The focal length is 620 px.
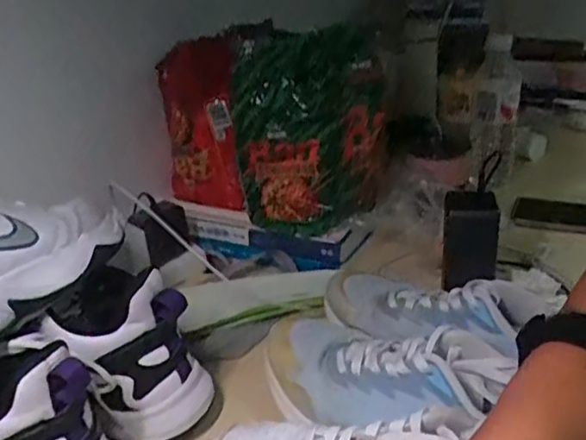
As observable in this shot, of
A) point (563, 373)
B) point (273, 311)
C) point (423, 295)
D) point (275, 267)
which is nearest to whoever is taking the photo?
point (563, 373)

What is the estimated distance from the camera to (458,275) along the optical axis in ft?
2.38

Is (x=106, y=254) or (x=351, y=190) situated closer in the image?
(x=106, y=254)

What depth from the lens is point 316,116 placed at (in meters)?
0.74

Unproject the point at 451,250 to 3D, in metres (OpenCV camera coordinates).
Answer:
(0.176, 0.034, 0.695)

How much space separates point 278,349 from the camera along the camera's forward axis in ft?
1.77

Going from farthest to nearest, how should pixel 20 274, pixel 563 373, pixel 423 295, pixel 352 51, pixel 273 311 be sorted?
pixel 352 51 → pixel 273 311 → pixel 423 295 → pixel 20 274 → pixel 563 373

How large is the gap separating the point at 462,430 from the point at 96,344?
0.879 feet

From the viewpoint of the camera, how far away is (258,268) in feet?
2.63

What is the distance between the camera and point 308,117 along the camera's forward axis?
73.5 cm

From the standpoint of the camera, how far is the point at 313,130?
73.9cm

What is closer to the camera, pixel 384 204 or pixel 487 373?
pixel 487 373

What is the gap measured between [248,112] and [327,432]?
1.423 feet

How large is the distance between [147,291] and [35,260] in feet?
0.28

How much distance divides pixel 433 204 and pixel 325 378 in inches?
12.79

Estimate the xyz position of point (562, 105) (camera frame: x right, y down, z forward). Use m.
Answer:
(0.528, -0.224, 1.221)

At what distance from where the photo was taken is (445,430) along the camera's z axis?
14.96 inches

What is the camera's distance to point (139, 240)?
70.8cm

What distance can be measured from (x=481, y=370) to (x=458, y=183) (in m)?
0.35

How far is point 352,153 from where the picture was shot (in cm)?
78.5

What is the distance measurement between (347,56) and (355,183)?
162 millimetres

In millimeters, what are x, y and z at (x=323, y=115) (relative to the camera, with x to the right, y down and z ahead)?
(37, -125, 745)

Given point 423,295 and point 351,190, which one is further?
point 351,190
